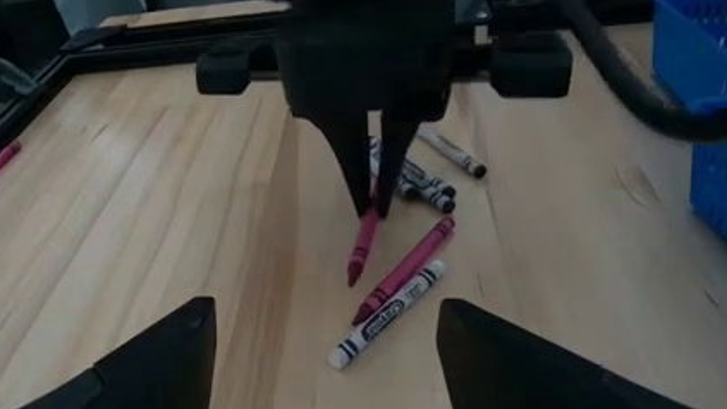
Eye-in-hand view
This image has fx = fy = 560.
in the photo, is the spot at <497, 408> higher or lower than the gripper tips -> In the photo, the spot at <497, 408> appears lower than the gripper tips.
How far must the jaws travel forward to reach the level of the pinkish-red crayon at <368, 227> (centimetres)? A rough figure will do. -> Still 20 centimetres.
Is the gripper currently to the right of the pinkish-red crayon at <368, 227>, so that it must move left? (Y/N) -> N
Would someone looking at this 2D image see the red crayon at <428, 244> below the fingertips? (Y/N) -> N.
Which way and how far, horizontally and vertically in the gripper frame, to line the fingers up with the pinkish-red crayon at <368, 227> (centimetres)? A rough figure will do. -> Go 4 centimetres to the right and 5 centimetres down.
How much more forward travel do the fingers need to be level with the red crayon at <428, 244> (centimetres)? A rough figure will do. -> About 19 centimetres along the axis.
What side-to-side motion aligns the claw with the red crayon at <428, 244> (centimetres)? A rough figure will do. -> 7 centimetres to the right or so.
